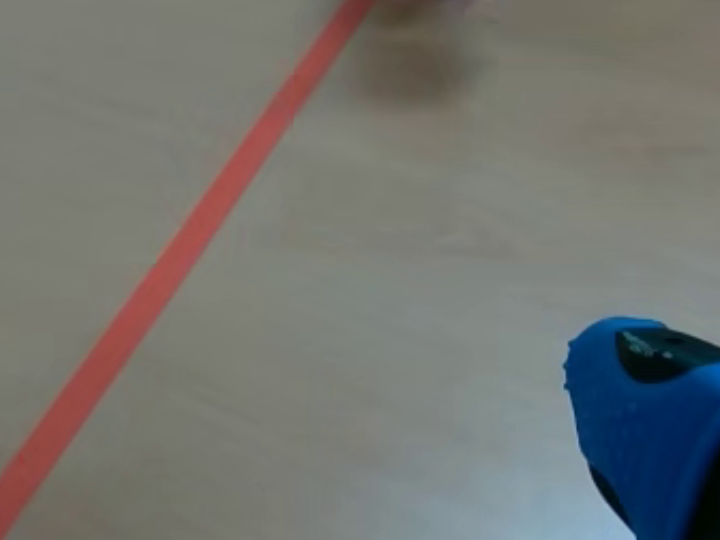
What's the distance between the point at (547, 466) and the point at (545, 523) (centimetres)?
About 2.8 centimetres, straight-line.
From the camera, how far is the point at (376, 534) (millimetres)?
361 millimetres, roughly.
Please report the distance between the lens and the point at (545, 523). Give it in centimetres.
About 36.5 centimetres from the camera.
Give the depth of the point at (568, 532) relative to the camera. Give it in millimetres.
Close to 362 millimetres.
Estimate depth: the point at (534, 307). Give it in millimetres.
I'd say 438 millimetres.
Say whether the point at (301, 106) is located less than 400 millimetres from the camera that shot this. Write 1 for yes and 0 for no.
0
